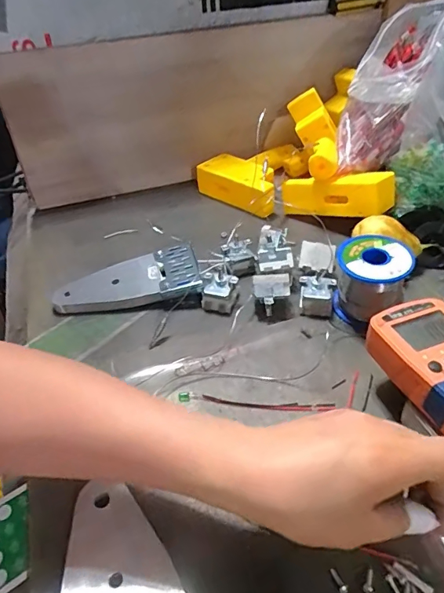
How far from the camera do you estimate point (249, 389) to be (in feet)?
1.24

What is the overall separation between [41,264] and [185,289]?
22.5cm

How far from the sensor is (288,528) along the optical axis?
0.723ft

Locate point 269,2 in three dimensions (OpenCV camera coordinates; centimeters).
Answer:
(6.3, -38.8, 56.2)

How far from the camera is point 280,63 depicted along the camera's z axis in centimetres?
61.0

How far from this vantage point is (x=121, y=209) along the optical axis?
617 mm

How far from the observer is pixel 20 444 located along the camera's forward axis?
0.795ft

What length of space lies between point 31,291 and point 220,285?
0.25 meters

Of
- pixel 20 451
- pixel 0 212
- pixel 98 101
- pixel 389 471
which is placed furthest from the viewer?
pixel 0 212

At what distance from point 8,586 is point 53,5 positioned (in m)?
0.60

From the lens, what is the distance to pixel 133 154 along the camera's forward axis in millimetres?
628

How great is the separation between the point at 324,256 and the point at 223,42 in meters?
0.34

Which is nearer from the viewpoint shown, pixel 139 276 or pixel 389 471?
pixel 389 471

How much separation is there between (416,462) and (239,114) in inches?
21.53

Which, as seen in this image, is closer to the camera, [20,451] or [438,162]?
[20,451]

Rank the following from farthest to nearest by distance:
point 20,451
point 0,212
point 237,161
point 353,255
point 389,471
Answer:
point 0,212
point 237,161
point 353,255
point 20,451
point 389,471

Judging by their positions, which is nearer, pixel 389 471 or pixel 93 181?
pixel 389 471

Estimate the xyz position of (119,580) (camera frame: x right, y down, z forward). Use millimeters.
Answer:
(-58, 159, 253)

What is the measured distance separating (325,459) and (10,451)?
0.558 ft

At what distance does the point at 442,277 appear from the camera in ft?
1.54

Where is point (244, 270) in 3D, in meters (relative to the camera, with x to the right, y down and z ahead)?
(0.025, -0.030, 0.490)

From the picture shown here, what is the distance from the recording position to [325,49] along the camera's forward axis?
1.997ft

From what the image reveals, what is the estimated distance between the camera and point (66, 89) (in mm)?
514
